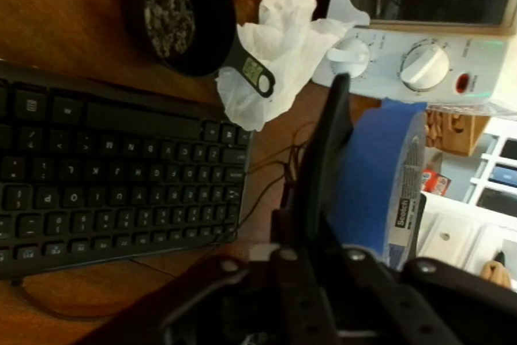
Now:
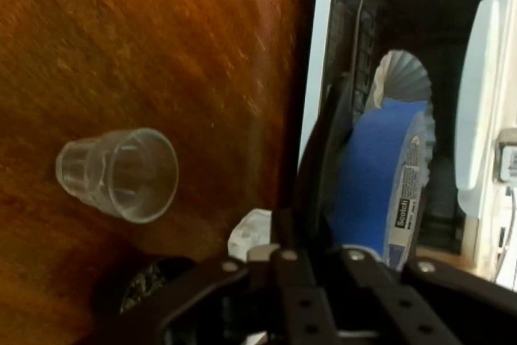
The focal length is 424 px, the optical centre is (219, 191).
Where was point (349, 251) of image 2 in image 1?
on the gripper
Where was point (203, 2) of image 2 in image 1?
out of view
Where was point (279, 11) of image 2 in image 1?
out of view
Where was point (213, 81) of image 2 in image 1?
out of view
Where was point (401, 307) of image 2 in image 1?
on the gripper
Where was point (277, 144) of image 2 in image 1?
out of view
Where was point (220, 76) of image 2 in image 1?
out of view
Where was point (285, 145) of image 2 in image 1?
out of view
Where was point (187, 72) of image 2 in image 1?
out of view
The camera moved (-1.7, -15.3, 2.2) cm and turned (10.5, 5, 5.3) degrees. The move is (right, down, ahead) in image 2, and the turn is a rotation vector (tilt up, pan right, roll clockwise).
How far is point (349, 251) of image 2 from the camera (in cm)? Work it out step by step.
Match in image 1: it moves with the camera, so can't triangulate
Depth by eye ≈ 12.9 cm
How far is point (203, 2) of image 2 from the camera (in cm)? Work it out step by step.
Match in image 1: out of view, so can't triangulate
Depth by eye ≈ 34.7 cm
